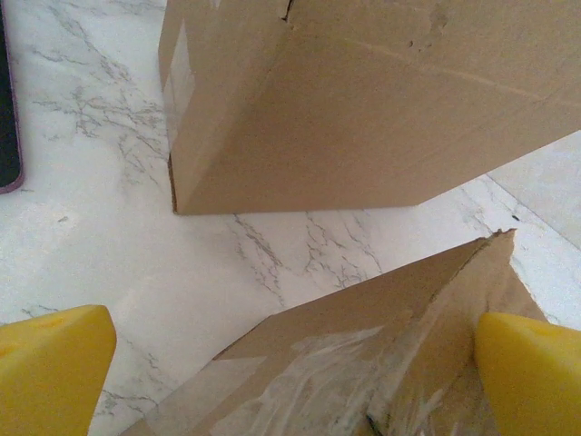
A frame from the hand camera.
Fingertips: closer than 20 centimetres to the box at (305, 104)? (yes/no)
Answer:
yes
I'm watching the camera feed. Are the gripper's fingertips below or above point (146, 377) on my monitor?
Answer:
above
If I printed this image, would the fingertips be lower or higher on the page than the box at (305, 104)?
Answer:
lower
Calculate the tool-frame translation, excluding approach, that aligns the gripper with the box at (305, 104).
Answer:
right: 0.4 centimetres and up: 4.3 centimetres
